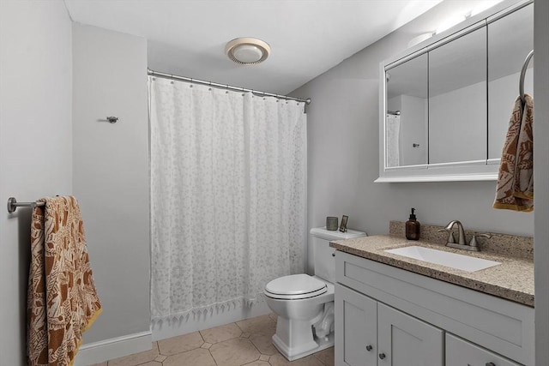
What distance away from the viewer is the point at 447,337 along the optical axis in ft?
3.63

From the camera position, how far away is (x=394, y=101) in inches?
77.2

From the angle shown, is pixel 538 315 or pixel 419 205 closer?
pixel 538 315

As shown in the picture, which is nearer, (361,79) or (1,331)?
(1,331)

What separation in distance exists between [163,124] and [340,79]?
62.2 inches

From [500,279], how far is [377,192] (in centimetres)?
120

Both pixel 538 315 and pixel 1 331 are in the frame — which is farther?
pixel 1 331

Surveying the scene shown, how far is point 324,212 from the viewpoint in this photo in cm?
275

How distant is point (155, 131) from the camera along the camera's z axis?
2193 millimetres

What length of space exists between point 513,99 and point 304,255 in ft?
7.02

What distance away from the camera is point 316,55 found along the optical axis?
7.88ft

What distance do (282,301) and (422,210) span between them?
3.68 feet

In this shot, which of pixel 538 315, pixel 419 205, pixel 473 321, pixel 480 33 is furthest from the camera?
pixel 419 205

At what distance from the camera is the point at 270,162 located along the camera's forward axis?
106 inches

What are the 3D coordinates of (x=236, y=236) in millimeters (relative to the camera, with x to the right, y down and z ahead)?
(-340, 474, 2508)

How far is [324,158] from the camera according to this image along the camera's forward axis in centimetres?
275

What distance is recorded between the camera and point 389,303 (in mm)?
1353

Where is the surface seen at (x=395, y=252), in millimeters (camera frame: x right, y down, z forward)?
(682, 393, 1591)

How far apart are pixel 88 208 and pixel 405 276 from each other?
199 cm

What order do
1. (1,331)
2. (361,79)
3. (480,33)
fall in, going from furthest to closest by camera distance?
(361,79)
(480,33)
(1,331)

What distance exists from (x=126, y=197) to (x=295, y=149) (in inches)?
63.7

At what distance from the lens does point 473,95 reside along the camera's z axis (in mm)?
1539

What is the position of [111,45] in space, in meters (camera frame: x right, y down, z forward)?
(-1.16, -0.98, 2.00)
